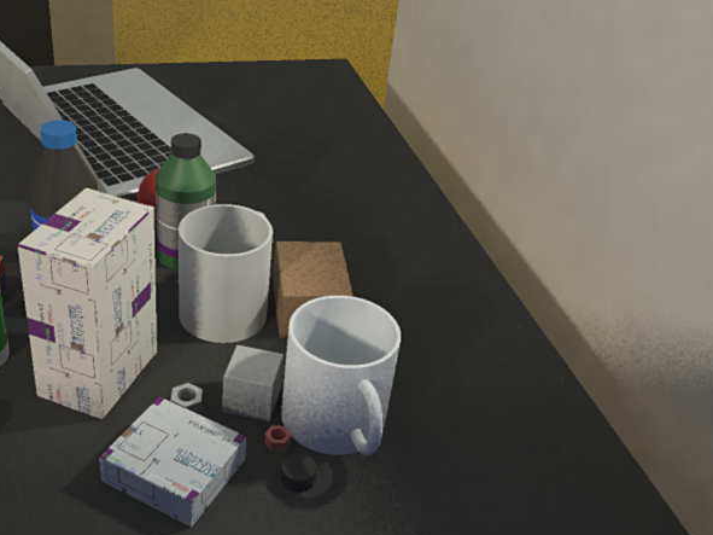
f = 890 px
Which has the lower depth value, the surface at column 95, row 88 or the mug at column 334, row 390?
The mug at column 334, row 390.
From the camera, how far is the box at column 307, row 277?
859mm.
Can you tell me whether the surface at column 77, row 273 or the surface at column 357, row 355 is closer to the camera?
The surface at column 77, row 273.
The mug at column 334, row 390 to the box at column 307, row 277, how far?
180mm.
